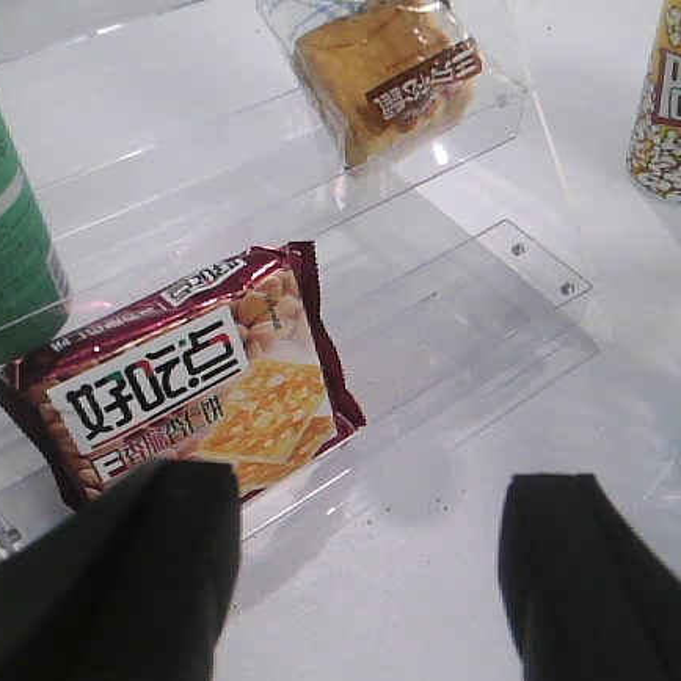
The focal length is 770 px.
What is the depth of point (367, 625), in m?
0.37
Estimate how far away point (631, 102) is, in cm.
65.4
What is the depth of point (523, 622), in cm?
9.9
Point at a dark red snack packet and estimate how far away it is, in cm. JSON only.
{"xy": [217, 369], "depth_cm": 33.9}
